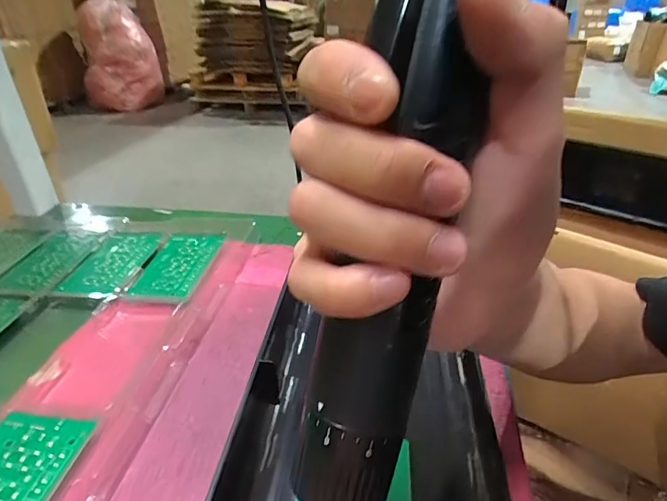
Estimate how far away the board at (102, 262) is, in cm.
44.6
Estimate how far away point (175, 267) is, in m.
0.429
